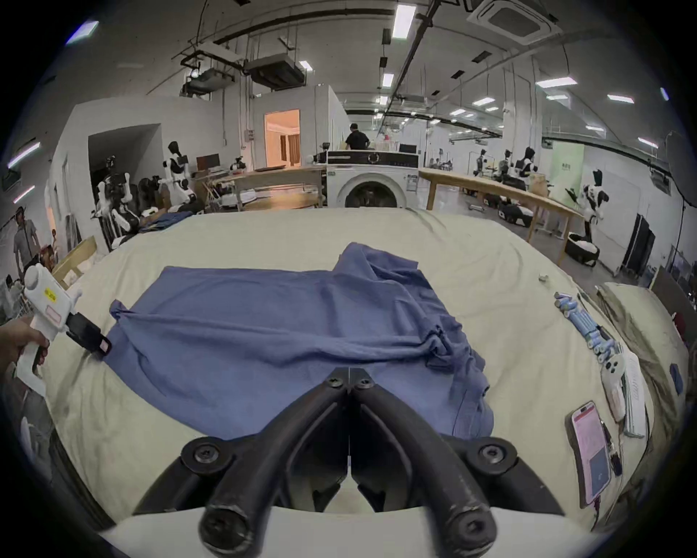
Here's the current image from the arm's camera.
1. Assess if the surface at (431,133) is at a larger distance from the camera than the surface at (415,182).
yes
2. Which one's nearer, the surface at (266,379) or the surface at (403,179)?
the surface at (266,379)
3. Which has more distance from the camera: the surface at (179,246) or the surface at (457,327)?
the surface at (179,246)
